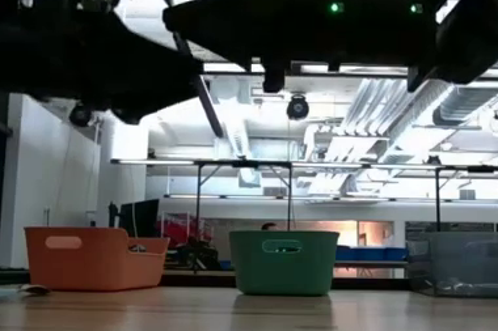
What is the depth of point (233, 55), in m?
0.356
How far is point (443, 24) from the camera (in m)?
0.341
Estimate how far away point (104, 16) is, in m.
0.294
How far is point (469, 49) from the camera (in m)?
0.324
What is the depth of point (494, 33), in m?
0.313
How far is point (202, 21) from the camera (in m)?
0.336
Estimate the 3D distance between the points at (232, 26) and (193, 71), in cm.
4.6
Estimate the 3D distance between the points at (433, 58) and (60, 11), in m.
0.257
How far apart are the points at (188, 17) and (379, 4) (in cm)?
14.8
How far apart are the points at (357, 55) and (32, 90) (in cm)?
26.0
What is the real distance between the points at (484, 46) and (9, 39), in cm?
35.6
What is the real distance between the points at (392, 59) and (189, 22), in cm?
16.4
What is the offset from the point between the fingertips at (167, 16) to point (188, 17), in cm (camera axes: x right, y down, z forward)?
1.9, 0.6, -1.1
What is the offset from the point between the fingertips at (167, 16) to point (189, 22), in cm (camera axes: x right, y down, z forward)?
2.0, 1.1, -1.1
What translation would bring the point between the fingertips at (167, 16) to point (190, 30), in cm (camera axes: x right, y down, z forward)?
2.1, 1.5, -0.8
